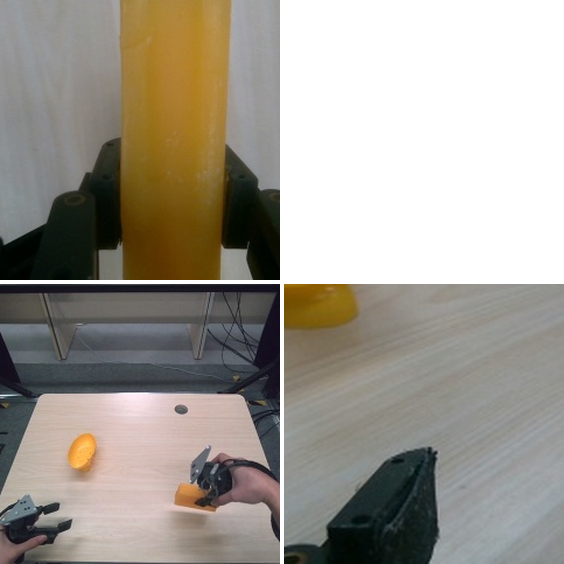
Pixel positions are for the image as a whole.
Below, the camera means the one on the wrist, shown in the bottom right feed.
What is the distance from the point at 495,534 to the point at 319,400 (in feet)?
0.310

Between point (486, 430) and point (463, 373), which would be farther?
point (463, 373)

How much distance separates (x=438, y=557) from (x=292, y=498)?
0.055 meters

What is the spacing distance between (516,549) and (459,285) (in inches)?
6.96

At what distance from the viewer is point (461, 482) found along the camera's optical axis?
0.161 metres

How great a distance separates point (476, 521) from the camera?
0.489 feet

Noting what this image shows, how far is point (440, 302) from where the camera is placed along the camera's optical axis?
246mm

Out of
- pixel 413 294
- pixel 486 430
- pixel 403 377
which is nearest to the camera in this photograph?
pixel 486 430

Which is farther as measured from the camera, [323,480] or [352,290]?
[352,290]

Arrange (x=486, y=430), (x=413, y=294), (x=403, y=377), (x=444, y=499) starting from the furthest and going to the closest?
(x=413, y=294) → (x=403, y=377) → (x=486, y=430) → (x=444, y=499)

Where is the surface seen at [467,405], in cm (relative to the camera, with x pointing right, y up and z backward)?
(2.0, 0.8, -19.0)

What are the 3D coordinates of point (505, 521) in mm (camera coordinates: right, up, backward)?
(29, -35, -149)

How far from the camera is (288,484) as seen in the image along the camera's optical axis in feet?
0.529

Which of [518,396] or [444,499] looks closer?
[444,499]

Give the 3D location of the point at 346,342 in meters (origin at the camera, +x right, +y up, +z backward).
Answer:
(-0.035, 0.039, -0.217)

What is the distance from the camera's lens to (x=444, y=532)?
0.146 metres

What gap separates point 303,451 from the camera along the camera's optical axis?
0.171 m

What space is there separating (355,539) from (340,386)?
0.135 meters

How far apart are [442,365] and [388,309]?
5.3 centimetres

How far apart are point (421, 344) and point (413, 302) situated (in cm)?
3.9

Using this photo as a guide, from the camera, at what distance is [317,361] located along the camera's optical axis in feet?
0.680

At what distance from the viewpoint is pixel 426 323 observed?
23.1cm

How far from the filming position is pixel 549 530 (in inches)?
5.72
